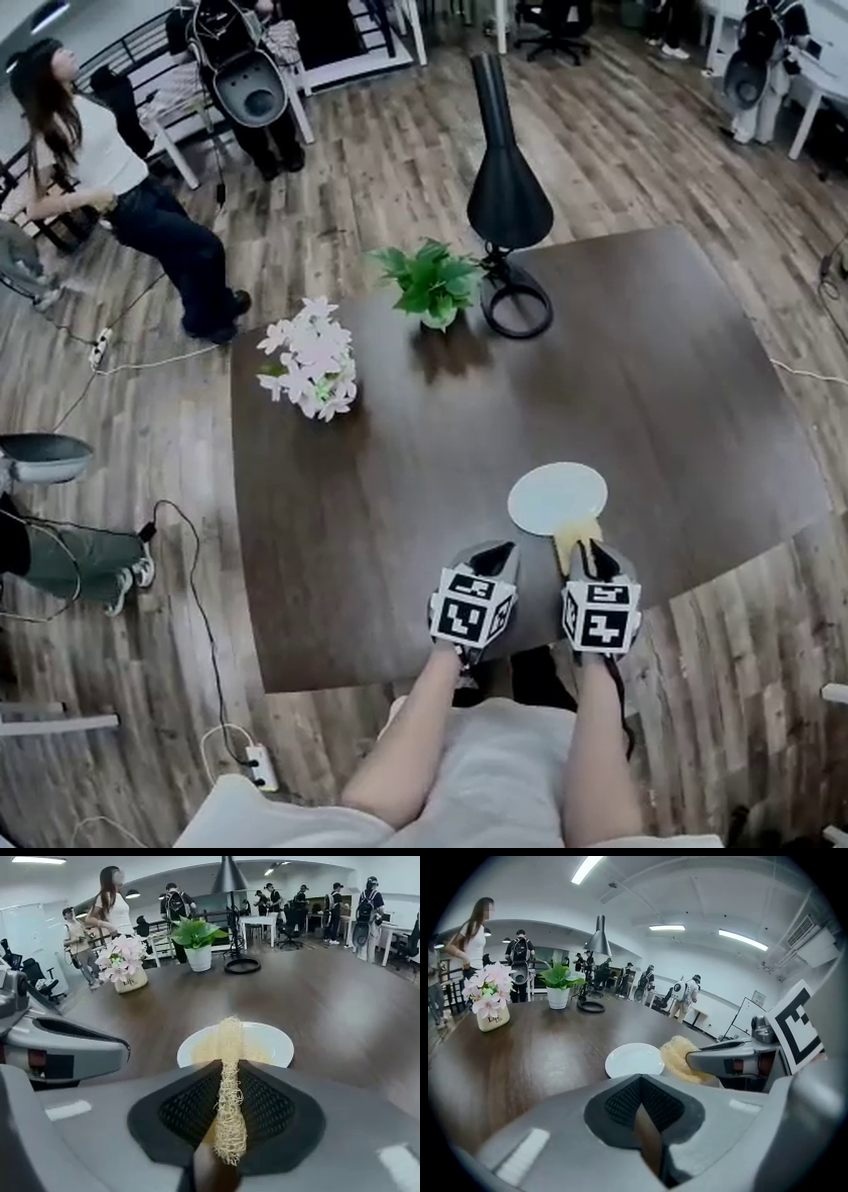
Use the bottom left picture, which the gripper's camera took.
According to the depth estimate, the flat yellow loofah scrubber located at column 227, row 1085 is 0.11 metres from the camera.
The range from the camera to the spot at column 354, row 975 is 0.33 metres.
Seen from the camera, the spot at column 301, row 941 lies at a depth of 2.99 metres.
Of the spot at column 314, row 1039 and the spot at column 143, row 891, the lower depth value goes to the spot at column 314, row 1039.
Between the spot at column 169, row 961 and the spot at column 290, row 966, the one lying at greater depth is the spot at column 169, row 961.
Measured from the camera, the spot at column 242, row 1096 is 0.11 metres away.
